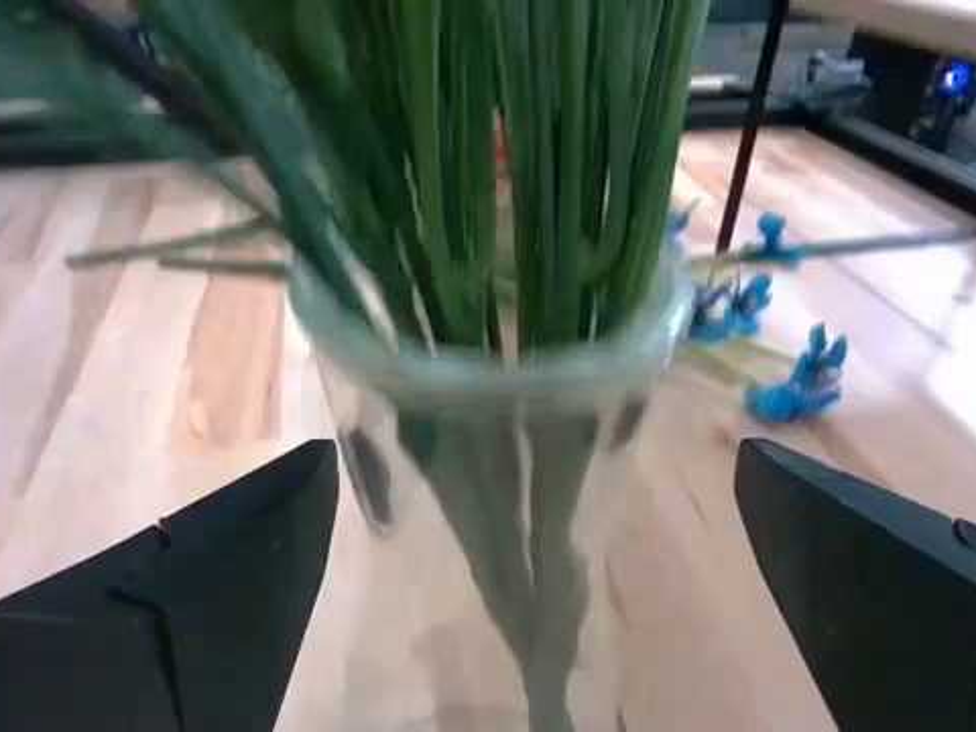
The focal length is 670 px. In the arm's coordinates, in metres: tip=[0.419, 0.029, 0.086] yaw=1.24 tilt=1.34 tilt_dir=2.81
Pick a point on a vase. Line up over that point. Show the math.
Vase: at (476, 680)
Going straight down, the gripper lands at: (556, 473)
Offset right in the picture ≈ -0.017 m
Offset up in the picture ≈ 0.019 m (as if seen from straight overhead; perspective puts the point's pixel below the landing spot)
Picture right, in the arm's axes = (cos(yaw), sin(yaw)) = (cos(1.24), sin(1.24)) = (0.325, 0.946)
Picture up, in the arm's axes = (-sin(yaw), cos(yaw)) = (-0.946, 0.325)
Move = offset right * picture right + offset up * picture up = -0.017 * (0.325, 0.946) + 0.019 * (-0.946, 0.325) = (-0.023, -0.010) m
Target = tip + move = (0.419, 0.029) + (-0.023, -0.010) = (0.396, 0.019) m
Length of the move = sqrt((-0.023)^2 + (-0.010)^2) = 0.025 m
Already lined up (within 0.02 m)? 0.025 >= 0.02, so no
